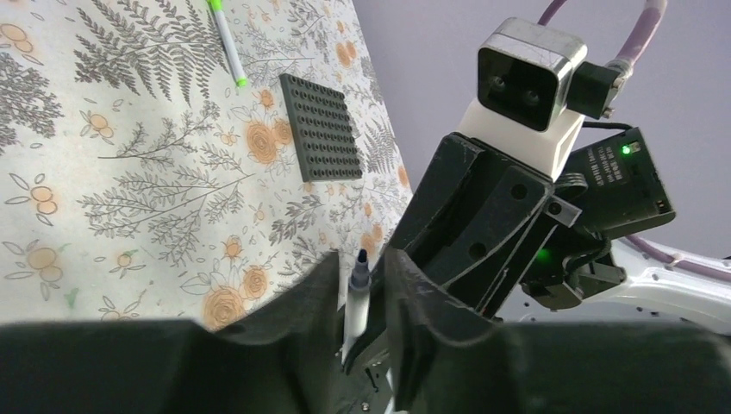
Input: Tell me the distance from the camera to pixel (710, 296).
A: 0.482 m B: 0.731 m C: 0.318 m
Output: C
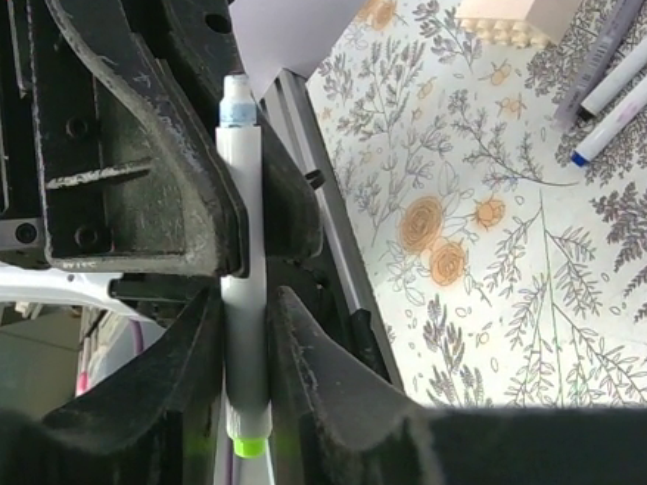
Input: Tell me the distance from the camera to pixel (120, 89).
A: 0.137 m B: 0.068 m C: 0.277 m D: 0.034 m
Output: A
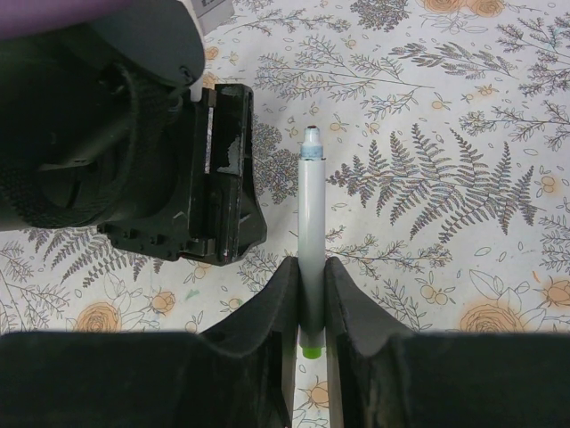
Input: Tell me the distance from the camera to pixel (563, 226).
A: 0.371 m B: 0.257 m
Output: B
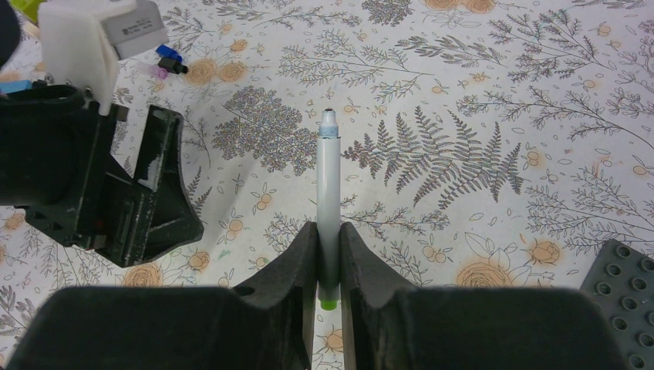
Input: Tell me the distance from the camera to pixel (28, 334).
A: 0.020 m B: 0.032 m
Output: B
